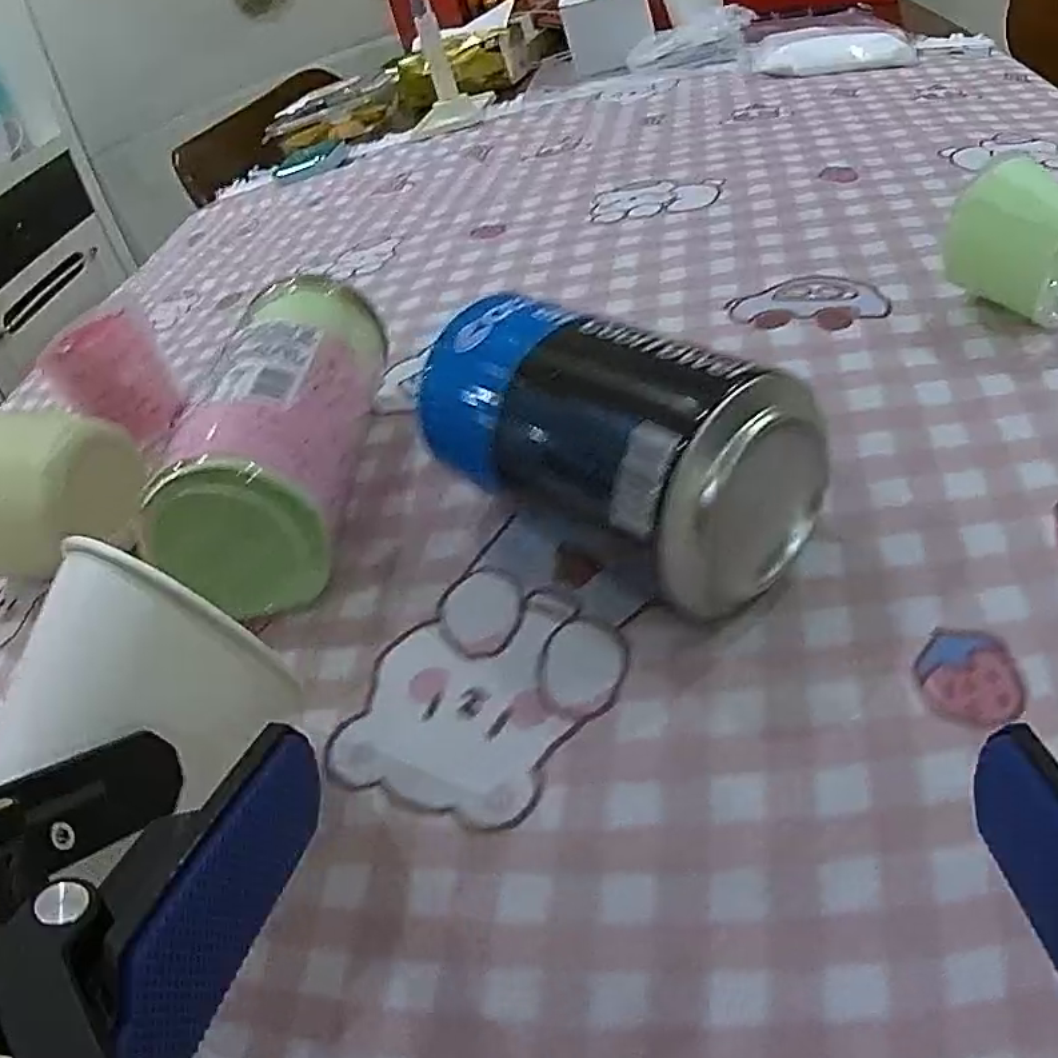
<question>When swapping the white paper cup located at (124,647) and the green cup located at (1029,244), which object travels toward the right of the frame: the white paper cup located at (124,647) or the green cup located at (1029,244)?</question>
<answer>The white paper cup</answer>
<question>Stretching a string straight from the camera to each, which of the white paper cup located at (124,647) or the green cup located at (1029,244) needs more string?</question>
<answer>The green cup</answer>
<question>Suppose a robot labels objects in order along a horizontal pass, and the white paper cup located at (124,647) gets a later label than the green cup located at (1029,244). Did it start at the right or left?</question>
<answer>Right</answer>
